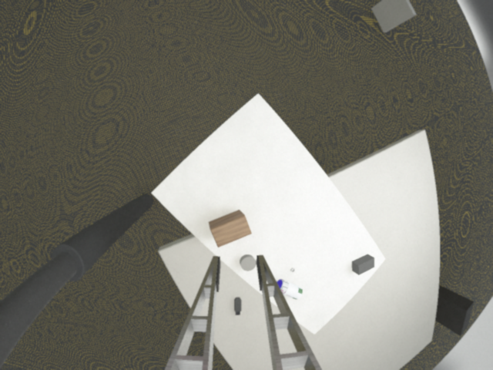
[INFO] the surface at (x=273, y=263) forward separation from the jaw tips along the gripper's pointing direction: 0.30 meters
[INFO] nearer jaws the cap vs the block at (x=229, y=228): The block
[INFO] tool tip to the battery along axis: 0.26 meters
[INFO] wrist-cam fingertip alignment to the surface at (x=246, y=119): Right by 0.02 meters, then up by 0.07 meters
[INFO] remaining TCP advance to the plug: 0.26 meters
[INFO] the surface at (x=246, y=119) forward distance from tips along the gripper's pointing direction: 0.37 meters
